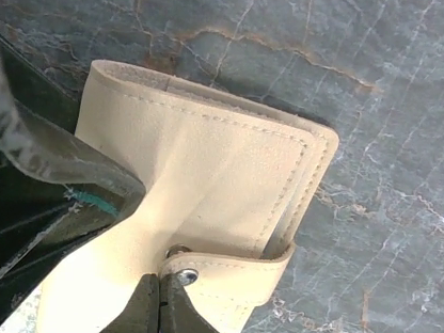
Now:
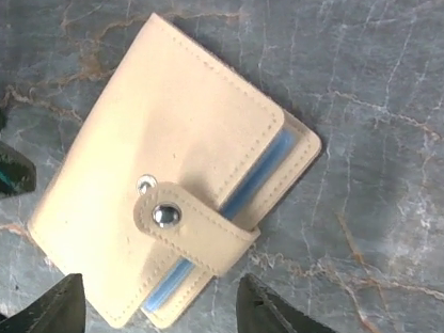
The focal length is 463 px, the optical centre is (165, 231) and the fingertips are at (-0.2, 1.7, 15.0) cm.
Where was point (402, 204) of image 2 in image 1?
[417, 293]
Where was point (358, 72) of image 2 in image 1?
out of view
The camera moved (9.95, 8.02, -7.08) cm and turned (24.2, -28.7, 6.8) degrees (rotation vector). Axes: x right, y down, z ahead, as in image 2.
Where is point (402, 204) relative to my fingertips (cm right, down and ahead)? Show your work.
Match in image 1: (417, 293)
Lens distortion: small
With the camera's turn undone = (417, 293) rotated by (-24.2, 28.7, -6.8) degrees = (1064, 575)
Shift in x = 1064 - 402 = 662 px
Pixels from centre = 1064 - 165 = 899 px
Depth = (focal length · move right - pixels from centre · move ahead) / shift = (463 · 9.95 - 899 · (-7.08)) / 662 = (4606.85 - (-6364.92)) / 662 = 10971.77 / 662 = 16.6 cm
Right of the camera = (x - centre x) · depth / focal length = (402 - 165) · 16.6 / 463 = 8.5 cm
Down from the camera = (y - centre y) · depth / focal length = (204 - 231) · 16.6 / 463 = -1.0 cm
From the fingertips = (right, down, depth) - fingertips = (8.5, -1.0, 16.6) - (-0.2, 1.7, 15.0) = (8.7, -2.7, 1.6) cm
Between the fingers? no
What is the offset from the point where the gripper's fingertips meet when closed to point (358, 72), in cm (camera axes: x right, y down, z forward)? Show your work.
Match in image 1: out of view, so can't triangulate
Estimated depth ≈ 16.4 cm
Right of the camera = (x - centre x) · depth / focal length = (358 - 165) · 16.4 / 463 = 6.8 cm
Down from the camera = (y - centre y) · depth / focal length = (72 - 231) · 16.4 / 463 = -5.6 cm
From the fingertips = (right, down, depth) - fingertips = (6.8, -5.6, 16.4) - (-0.2, 1.7, 15.0) = (7.0, -7.3, 1.4) cm
Between the fingers? no
